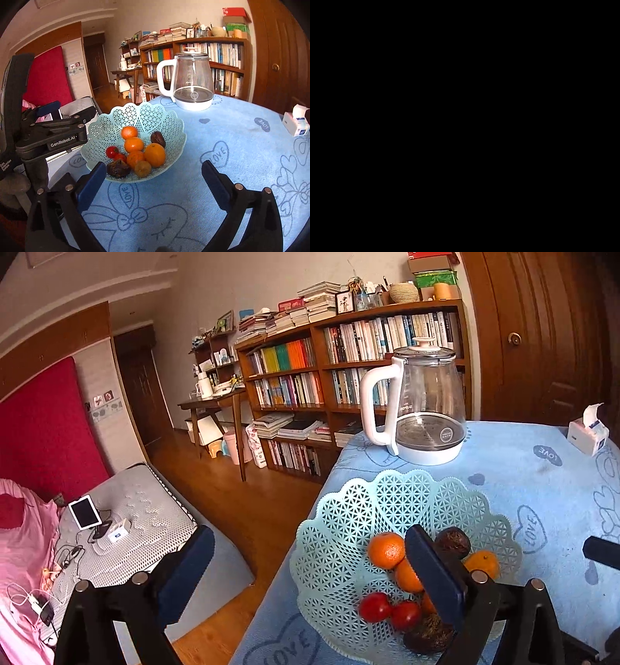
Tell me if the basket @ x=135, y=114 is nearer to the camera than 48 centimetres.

yes

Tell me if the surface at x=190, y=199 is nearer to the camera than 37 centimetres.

yes

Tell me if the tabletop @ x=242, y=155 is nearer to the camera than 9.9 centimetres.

no

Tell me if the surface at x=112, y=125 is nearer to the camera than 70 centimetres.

yes

